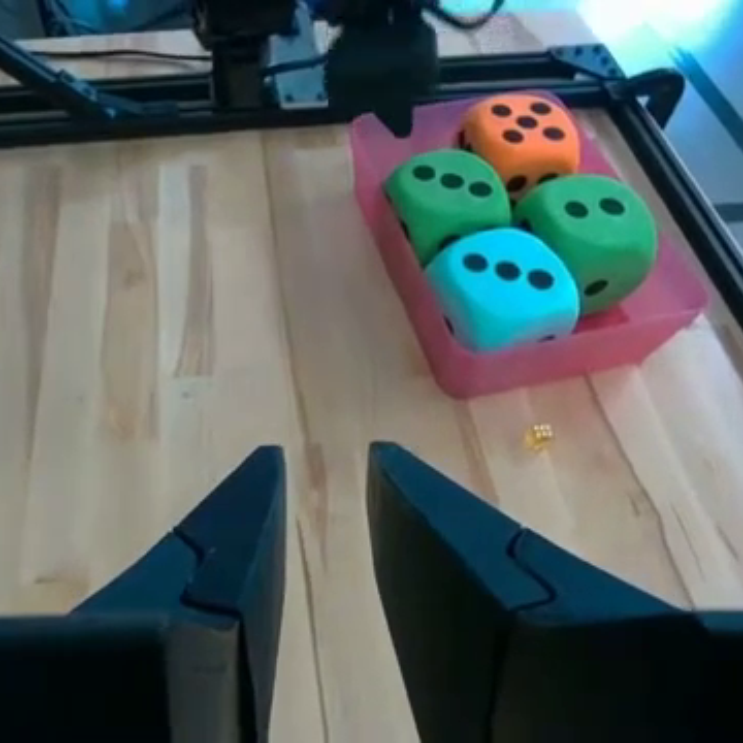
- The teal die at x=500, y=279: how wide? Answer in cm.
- Approx. 8.5cm
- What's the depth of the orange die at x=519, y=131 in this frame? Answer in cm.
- Approx. 52.2cm
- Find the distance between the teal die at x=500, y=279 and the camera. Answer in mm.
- Approx. 438mm
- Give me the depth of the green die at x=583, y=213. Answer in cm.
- Approx. 47.4cm
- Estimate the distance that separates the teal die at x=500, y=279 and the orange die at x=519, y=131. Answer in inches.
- Approx. 6.2in
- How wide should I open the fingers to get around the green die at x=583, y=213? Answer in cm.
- Approx. 9.8cm
